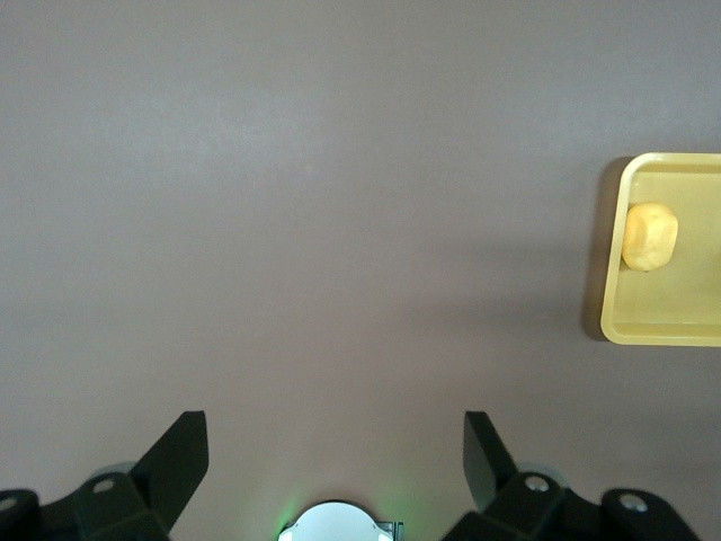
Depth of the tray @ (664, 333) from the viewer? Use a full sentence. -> Relative to the camera, the tray @ (664, 333) sits at a depth of 59.7 centimetres.
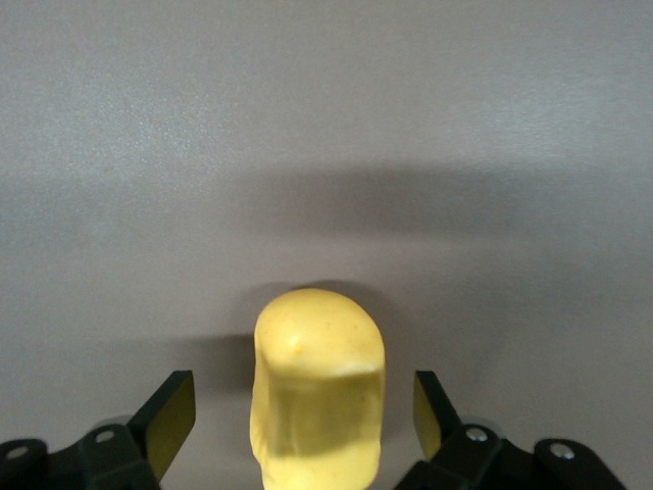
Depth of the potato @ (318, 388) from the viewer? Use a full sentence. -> Relative to the camera, the potato @ (318, 388) sits at a depth of 14.6 centimetres.
